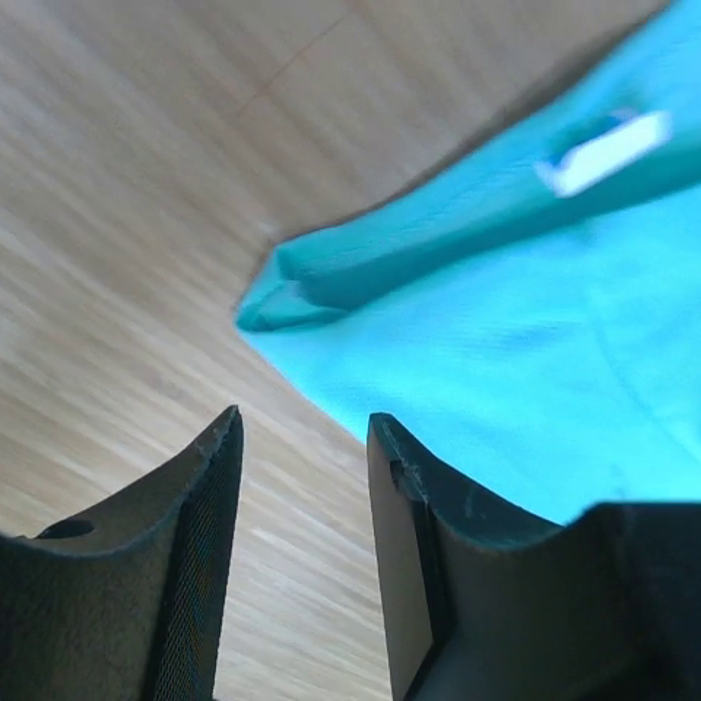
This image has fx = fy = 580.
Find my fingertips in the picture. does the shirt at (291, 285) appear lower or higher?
Higher
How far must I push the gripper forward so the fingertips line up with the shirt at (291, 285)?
Approximately 4.3 cm
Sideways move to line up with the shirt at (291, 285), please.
0.5 cm to the left
